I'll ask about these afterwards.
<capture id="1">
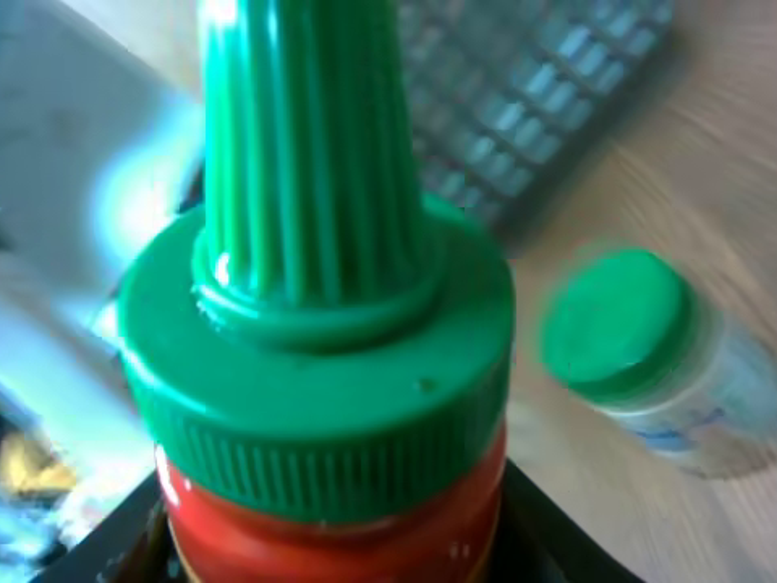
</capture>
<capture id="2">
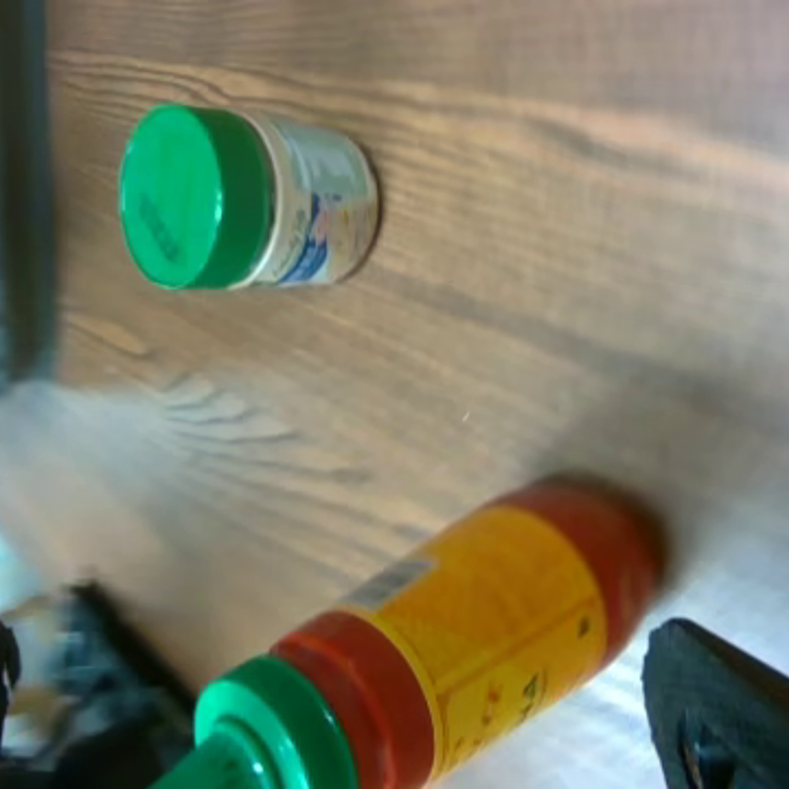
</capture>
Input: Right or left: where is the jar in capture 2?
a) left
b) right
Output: a
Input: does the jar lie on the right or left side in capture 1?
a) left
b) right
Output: b
